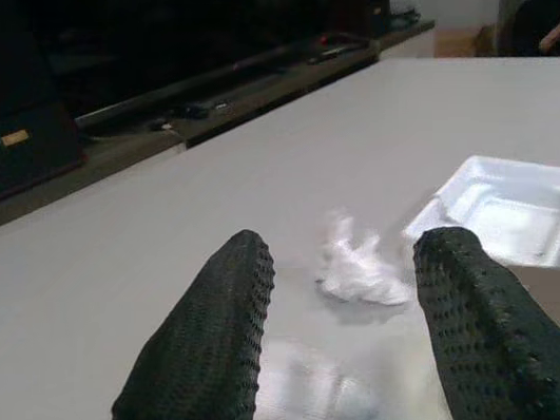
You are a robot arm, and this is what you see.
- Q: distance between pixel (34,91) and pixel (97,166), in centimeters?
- about 18.3 cm
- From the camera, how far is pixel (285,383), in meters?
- about 0.218 m
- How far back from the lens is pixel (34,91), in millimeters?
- about 888 mm
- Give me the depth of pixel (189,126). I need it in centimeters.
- about 108.1 cm
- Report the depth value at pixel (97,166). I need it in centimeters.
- about 94.9 cm
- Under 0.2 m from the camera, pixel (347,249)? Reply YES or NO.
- NO
